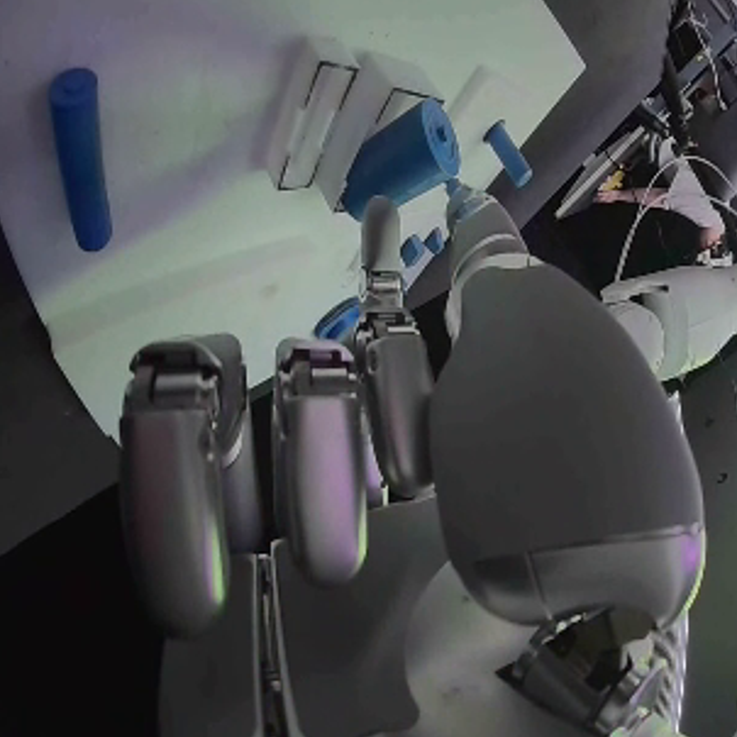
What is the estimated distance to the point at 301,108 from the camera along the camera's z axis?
10.8 cm

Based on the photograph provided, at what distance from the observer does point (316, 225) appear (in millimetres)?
201

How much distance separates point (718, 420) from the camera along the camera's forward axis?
5.170 ft

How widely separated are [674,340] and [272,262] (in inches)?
16.26

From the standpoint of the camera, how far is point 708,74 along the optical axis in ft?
1.813

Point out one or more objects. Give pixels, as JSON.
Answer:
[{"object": "blue cylinder", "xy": [81, 159]}]

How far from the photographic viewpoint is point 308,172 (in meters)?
0.140

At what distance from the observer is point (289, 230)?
0.619 feet

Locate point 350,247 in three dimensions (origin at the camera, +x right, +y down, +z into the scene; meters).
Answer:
(-0.016, -0.076, 0.254)

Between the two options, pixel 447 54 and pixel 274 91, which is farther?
pixel 447 54

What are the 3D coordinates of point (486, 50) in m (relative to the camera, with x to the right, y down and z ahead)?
(0.062, -0.145, 0.140)

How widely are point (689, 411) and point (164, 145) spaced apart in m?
3.353

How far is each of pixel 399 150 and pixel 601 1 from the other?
0.210m

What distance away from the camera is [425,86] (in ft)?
0.416

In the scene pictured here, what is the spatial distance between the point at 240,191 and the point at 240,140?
26 mm

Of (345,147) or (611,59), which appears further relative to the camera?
(611,59)

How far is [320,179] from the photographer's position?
5.80 inches

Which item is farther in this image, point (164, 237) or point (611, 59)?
point (611, 59)
